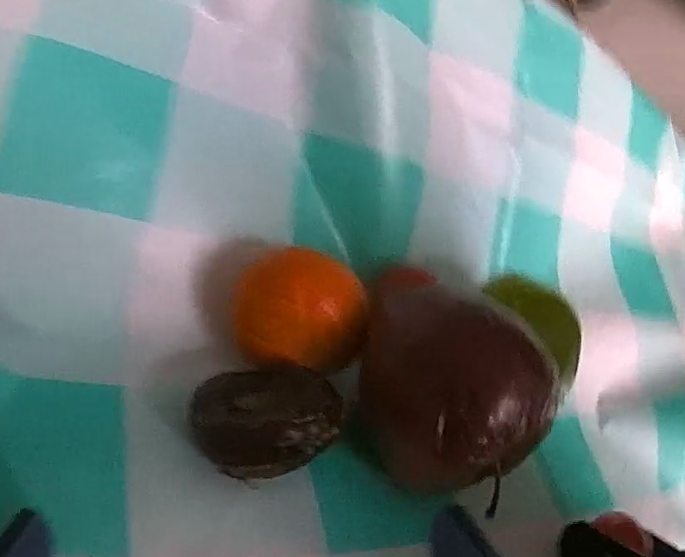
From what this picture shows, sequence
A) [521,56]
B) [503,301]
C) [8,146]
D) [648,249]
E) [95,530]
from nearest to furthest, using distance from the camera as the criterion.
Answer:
[95,530]
[8,146]
[503,301]
[521,56]
[648,249]

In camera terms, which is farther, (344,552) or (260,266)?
(260,266)

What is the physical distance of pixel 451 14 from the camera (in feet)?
0.696

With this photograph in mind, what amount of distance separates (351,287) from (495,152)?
12.8 centimetres

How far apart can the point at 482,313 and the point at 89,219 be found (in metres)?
0.123

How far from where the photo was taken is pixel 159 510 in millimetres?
118

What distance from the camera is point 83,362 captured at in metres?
0.140

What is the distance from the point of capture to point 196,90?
17.6 centimetres

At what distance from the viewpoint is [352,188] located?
0.688 feet

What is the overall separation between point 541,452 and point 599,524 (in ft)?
0.150

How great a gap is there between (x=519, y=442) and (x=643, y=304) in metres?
0.224

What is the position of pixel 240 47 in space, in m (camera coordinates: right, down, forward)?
(-0.036, -0.093, 0.186)

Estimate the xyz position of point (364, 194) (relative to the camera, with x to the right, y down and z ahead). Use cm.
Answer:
(1.0, -3.5, 21.1)

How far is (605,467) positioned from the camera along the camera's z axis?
9.09 inches

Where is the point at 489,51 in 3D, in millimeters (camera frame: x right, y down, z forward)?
(75, -113, 228)

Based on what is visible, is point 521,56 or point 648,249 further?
point 648,249

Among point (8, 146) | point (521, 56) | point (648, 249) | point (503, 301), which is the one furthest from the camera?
point (648, 249)

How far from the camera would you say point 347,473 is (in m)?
0.157

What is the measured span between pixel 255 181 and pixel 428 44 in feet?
0.330

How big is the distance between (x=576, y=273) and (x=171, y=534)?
26.4 cm

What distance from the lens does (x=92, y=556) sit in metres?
0.100

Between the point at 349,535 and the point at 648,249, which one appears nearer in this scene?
the point at 349,535

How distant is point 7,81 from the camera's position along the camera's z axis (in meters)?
0.131
